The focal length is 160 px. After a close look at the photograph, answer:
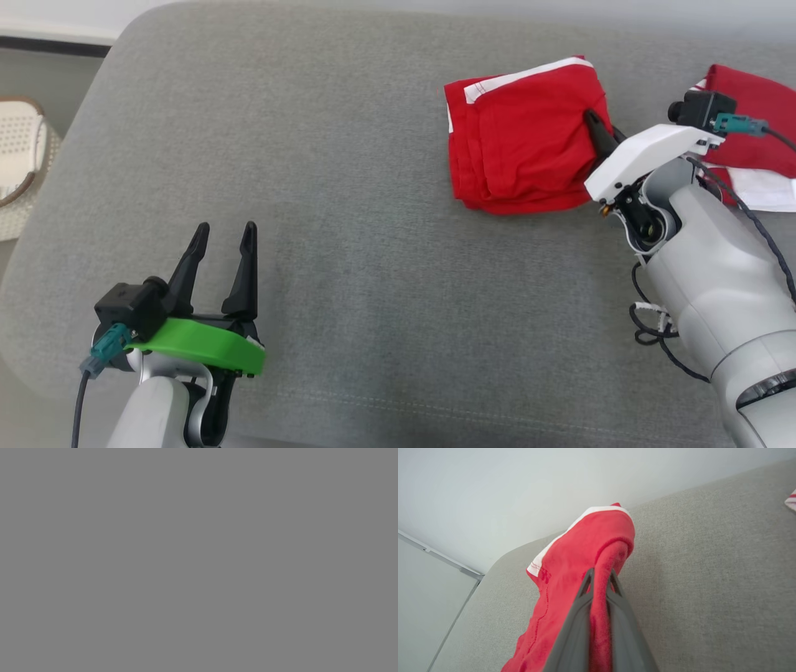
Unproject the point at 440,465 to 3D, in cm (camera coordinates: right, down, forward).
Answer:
(-42.2, -25.4, 40.8)

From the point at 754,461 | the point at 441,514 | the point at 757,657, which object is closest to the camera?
the point at 757,657

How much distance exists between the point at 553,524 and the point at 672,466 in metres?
0.376

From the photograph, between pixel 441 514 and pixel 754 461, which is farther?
pixel 441 514

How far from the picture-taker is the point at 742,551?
148 millimetres

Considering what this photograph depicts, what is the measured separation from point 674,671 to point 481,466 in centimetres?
56.2

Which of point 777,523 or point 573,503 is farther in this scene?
point 573,503

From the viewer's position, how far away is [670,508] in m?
0.230

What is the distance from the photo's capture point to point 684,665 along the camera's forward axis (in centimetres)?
12.4

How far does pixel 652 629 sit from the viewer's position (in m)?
0.149

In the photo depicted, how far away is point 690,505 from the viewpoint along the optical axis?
0.702 ft

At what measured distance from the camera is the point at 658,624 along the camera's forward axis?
0.149 metres

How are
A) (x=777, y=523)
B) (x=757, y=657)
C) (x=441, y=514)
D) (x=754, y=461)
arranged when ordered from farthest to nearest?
1. (x=441, y=514)
2. (x=754, y=461)
3. (x=777, y=523)
4. (x=757, y=657)

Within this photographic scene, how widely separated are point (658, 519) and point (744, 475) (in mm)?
120

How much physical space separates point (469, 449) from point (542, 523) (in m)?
0.261

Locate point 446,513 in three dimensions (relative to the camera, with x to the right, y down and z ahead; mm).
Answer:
(-549, -169, 568)

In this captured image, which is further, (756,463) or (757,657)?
(756,463)

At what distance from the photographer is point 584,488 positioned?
41.9 cm

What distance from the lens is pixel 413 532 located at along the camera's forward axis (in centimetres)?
69.8

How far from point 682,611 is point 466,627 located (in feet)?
1.387

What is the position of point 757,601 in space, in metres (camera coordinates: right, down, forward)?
(0.125, 0.032, 0.123)

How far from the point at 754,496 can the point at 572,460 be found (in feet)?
1.108

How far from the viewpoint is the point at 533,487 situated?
0.439 metres
